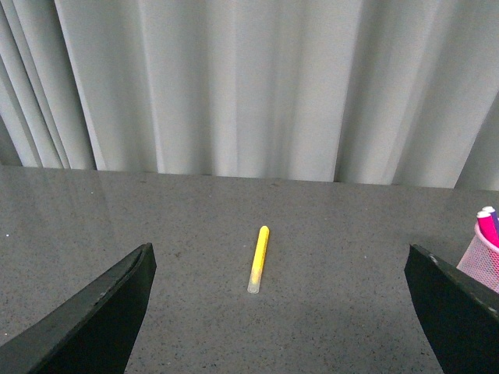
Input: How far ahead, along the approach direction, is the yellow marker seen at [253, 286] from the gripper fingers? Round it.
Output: 22 centimetres from the fingertips.
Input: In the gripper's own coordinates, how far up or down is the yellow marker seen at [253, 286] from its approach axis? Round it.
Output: Shift 25 centimetres down.
